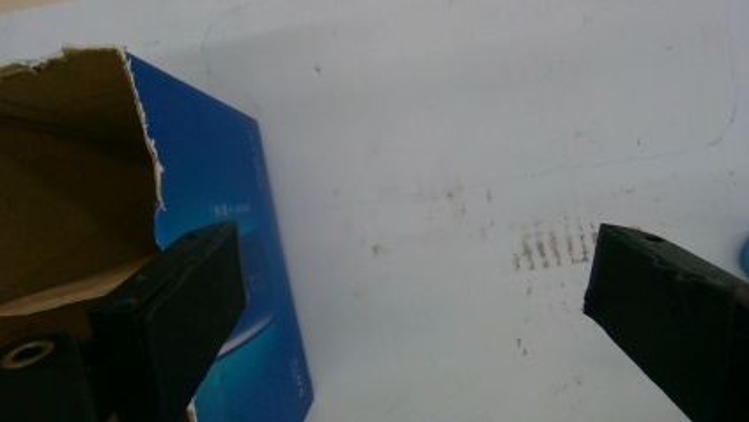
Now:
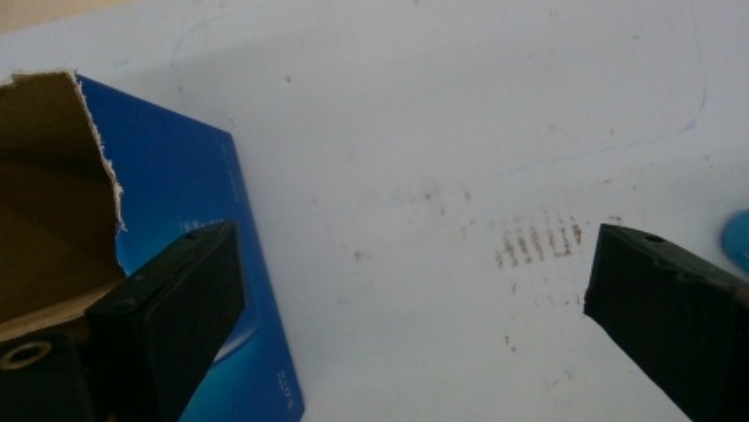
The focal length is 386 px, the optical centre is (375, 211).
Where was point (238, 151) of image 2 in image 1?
[263, 138]
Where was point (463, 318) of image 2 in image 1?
[476, 318]
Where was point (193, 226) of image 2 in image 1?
[222, 210]
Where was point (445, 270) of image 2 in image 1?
[462, 269]
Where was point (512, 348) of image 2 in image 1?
[523, 351]
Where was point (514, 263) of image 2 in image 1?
[531, 266]
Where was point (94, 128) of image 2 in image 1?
[140, 106]
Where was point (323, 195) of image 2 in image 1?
[345, 188]
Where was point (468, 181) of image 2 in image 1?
[491, 182]
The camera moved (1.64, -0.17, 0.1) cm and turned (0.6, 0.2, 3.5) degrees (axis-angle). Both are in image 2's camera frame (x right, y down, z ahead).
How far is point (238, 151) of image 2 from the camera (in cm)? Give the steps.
In image 1: (263, 138)
Lens distortion: small
With the camera's turn undone = (263, 138) rotated by (-0.6, -0.2, -3.5) degrees = (258, 149)
Parallax in x = 258 − 238 = 20 px
Pixels from centre = 258 − 375 = -117 px
Depth = (focal length × move right − pixels from centre × move ahead) / parallax = (386 × 1.64 − (-117) × 0.1) / 20 = (633.04 − (-11.7)) / 20 = 644.74 / 20 = 32.2 cm
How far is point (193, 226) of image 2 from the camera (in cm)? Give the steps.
In image 1: (222, 210)
Lens distortion: small
With the camera's turn undone = (222, 210) rotated by (-0.6, -0.2, -3.5) degrees = (221, 223)
Parallax in x = 221 − 193 = 28 px
Pixels from centre = 221 − 375 = -154 px
Depth = (focal length × move right − pixels from centre × move ahead) / parallax = (386 × 1.64 − (-154) × 0.1) / 28 = (633.04 − (-15.4)) / 28 = 648.44 / 28 = 23.2 cm
